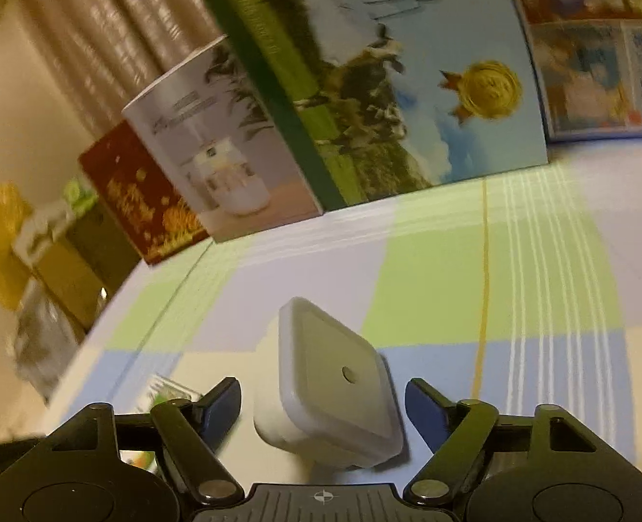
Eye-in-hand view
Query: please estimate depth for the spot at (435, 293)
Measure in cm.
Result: 19.9 cm
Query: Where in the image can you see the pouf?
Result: This photo doesn't show any pouf.
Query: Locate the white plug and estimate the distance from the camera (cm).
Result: (328, 394), 11.0 cm
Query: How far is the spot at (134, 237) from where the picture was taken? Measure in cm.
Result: 39.8 cm
